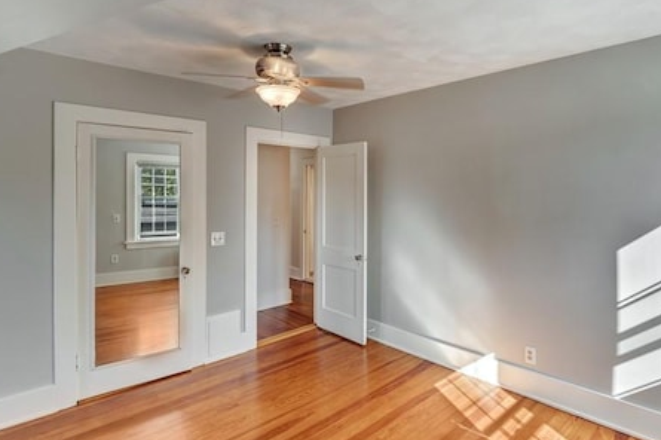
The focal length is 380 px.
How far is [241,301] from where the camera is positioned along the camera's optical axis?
12.7ft

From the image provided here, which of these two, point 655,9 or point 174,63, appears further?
point 174,63

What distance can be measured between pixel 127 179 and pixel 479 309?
10.1 ft

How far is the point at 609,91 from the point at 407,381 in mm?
2646

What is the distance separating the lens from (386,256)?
3956mm

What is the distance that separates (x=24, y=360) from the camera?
9.62ft

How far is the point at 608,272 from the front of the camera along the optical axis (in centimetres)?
235

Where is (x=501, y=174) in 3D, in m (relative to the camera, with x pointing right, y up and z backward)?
(1.40, 0.37, -2.90)

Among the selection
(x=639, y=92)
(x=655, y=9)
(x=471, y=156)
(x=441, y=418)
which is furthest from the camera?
(x=471, y=156)

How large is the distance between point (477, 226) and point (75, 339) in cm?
316

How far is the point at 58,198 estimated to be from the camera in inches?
117

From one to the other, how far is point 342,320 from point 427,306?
990 mm

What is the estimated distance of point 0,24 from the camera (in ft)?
4.04

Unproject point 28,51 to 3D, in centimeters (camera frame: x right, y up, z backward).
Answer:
(-196, 113, -278)

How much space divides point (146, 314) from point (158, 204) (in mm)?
945

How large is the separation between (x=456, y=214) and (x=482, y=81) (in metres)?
1.16

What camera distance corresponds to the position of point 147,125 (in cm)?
326

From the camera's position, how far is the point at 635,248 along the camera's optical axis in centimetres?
221

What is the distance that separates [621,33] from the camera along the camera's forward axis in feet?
6.66

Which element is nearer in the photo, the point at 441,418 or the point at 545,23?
the point at 545,23

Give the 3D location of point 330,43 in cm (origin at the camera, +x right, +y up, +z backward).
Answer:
(2, 113, -241)

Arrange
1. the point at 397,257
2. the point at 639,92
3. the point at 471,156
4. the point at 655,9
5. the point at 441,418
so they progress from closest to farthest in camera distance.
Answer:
1. the point at 655,9
2. the point at 639,92
3. the point at 441,418
4. the point at 471,156
5. the point at 397,257

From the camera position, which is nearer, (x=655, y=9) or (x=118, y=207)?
(x=655, y=9)
